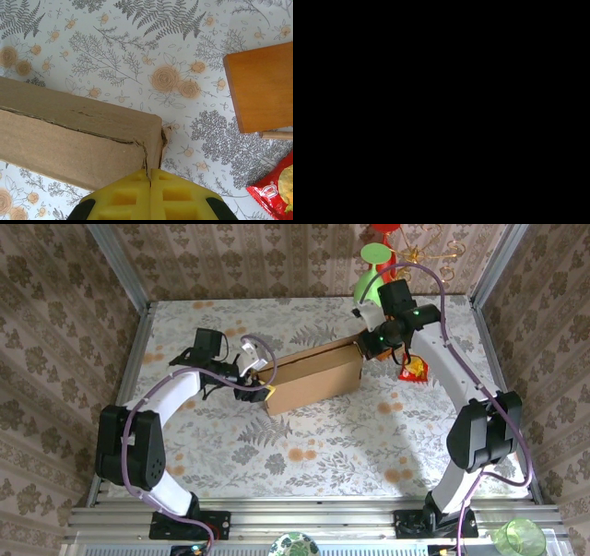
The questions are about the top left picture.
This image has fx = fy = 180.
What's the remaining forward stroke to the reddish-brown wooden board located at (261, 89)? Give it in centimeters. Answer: 17.4 cm
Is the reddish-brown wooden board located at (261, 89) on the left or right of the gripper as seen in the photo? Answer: right
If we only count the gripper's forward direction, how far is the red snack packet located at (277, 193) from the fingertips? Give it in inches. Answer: 3.9 in
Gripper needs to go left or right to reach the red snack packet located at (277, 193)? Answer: right
